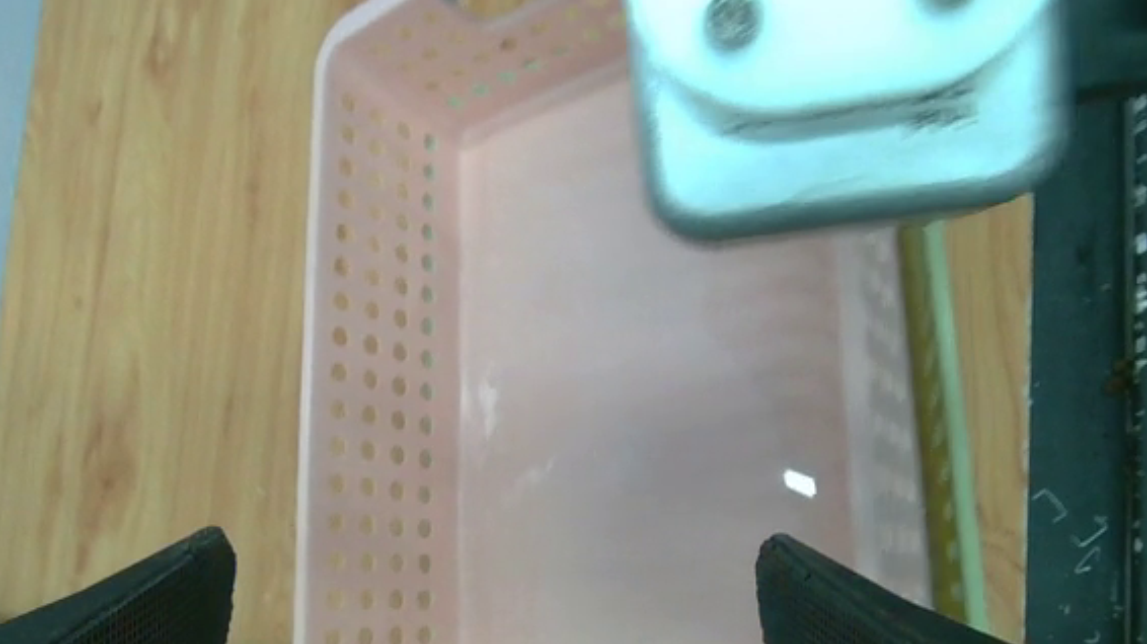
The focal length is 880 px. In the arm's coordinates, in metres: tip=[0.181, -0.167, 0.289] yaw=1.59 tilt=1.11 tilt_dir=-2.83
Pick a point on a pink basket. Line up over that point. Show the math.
Pink basket: pixel (608, 399)
Going straight down, the gripper lands at: (801, 571)
Gap right in the image ≈ -0.076 m
Gap up in the image ≈ 0.075 m
Image right, in the arm's axes = (cos(yaw), sin(yaw)) = (cos(1.59), sin(1.59)) = (-0.019, 1.000)
Image up, in the arm's axes = (-sin(yaw), cos(yaw)) = (-1.000, -0.019)
Move = gap right × image right + gap up × image up = -0.076 × (-0.019, 1.000) + 0.075 × (-1.000, -0.019) = (-0.074, -0.077) m
Target = tip + move = (0.181, -0.167) + (-0.074, -0.077) = (0.107, -0.244) m
Distance to move = √((-0.074)² + (-0.077)²) = 0.107 m
Lined up before moving (within 0.02 m)? 0.107 ≥ 0.02, so no
